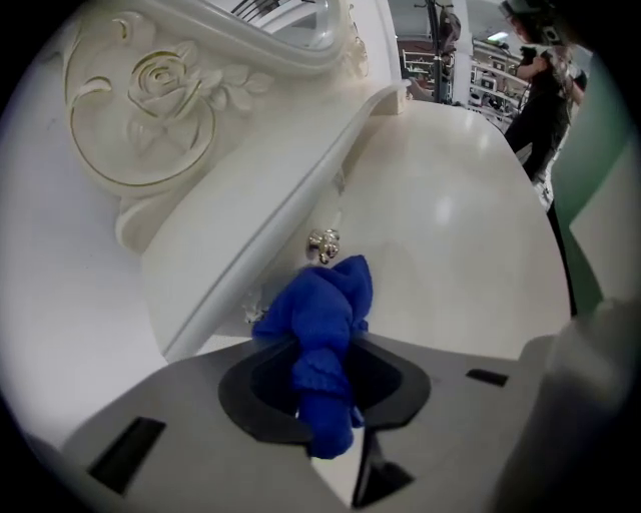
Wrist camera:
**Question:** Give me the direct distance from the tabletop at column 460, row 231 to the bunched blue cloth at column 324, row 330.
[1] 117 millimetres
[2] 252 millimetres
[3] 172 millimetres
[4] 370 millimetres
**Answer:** 3

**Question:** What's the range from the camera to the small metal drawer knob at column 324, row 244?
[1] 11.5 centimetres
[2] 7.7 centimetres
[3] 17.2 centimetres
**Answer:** 1

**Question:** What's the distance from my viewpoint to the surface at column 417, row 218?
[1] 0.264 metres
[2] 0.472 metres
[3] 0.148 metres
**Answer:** 3

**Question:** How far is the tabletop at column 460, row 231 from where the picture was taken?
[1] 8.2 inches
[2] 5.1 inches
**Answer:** 2

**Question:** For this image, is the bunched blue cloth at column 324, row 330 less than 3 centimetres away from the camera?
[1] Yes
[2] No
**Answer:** 2

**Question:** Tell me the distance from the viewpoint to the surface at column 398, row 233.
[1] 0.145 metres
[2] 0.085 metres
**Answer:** 1

